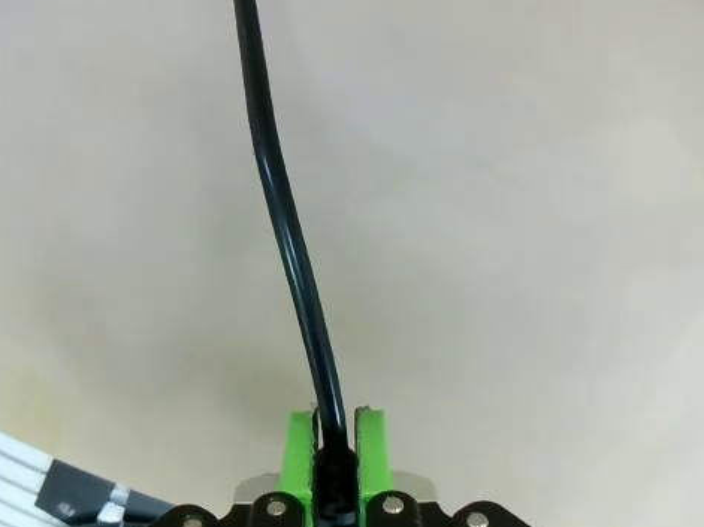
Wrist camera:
I need to know which is nearer the camera, the surface at (196, 202) or the surface at (698, 406). -> The surface at (196, 202) is in front.
If you measured from the camera, would the surface at (698, 514) or the surface at (571, 188) be closer? -> I'd say the surface at (571, 188).
The surface at (196, 202) and the surface at (172, 279): distance? Use cm. Roughly is fine. -> It comes to 4 cm.
In this image, which is closer: the surface at (688, 351) or the surface at (126, 127)? -> I'd say the surface at (126, 127).
Given 60 cm, is the surface at (172, 279) nearer the camera than that? Return a boolean. -> true
